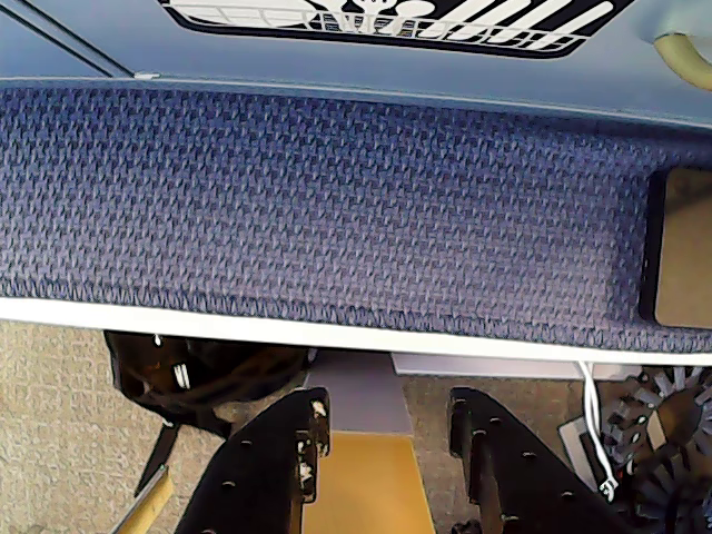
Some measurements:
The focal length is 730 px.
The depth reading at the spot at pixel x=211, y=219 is 27.6 cm.
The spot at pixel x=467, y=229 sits 27.9 cm from the camera.
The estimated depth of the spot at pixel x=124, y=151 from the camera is 27.1 cm.
